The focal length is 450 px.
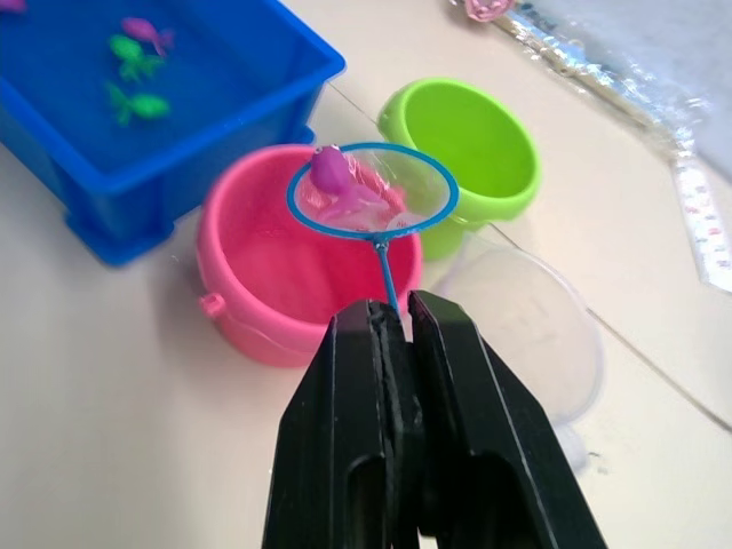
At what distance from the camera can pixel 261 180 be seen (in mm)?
244

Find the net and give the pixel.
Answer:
(371, 201)

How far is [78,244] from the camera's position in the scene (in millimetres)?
269

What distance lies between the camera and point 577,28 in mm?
601

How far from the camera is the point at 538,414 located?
0.203 ft

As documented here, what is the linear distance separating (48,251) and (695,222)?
0.64 m

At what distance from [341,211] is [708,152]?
63.5 centimetres

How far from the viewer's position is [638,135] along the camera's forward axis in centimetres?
57.5

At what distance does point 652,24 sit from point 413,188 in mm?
564

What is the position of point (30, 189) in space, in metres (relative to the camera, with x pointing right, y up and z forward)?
(-0.206, 0.050, 0.272)

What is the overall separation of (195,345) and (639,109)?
60.7cm

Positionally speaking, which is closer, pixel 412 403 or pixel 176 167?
pixel 412 403

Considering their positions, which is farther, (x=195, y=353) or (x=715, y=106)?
(x=715, y=106)

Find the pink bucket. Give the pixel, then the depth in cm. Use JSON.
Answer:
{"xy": [273, 276], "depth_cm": 28.9}

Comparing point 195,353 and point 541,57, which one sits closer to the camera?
point 195,353

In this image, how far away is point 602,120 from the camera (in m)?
0.56

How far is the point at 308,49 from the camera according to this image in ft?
1.06

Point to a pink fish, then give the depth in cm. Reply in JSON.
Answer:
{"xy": [329, 169], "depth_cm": 20.5}

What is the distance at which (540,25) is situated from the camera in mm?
579

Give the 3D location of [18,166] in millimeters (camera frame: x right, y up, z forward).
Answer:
(-215, 65, 274)
